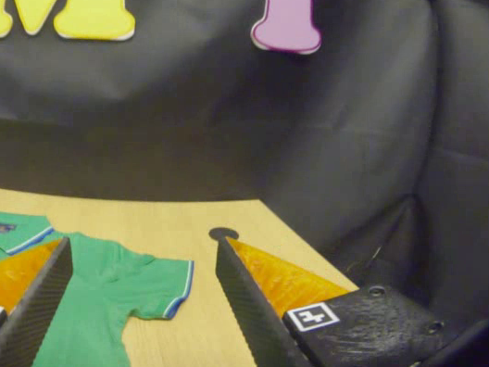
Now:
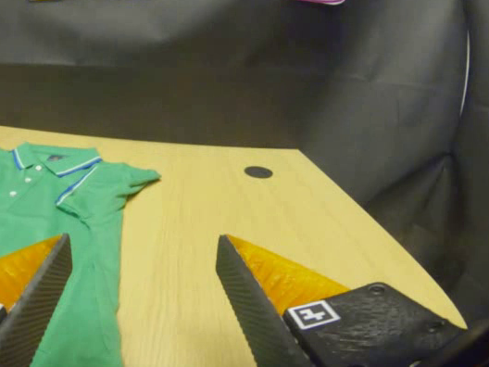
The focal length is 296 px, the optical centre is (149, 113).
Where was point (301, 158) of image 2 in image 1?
[263, 209]
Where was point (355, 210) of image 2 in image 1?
[327, 271]
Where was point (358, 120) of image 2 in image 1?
[323, 170]
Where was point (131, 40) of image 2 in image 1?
[81, 92]
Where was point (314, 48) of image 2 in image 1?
[282, 101]
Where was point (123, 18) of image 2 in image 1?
[73, 67]
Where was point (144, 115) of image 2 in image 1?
[94, 174]
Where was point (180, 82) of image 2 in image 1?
[135, 140]
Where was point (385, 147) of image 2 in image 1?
[348, 194]
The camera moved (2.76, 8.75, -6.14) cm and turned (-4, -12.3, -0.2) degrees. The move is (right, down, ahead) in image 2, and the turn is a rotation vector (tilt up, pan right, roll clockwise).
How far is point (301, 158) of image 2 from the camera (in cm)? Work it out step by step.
Match in image 1: (263, 209)
Lens distortion: too large to triangulate
Depth ≈ 54.8 cm
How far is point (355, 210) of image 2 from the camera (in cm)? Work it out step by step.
Match in image 1: (327, 271)
Lens distortion: too large to triangulate
Depth ≈ 34.0 cm
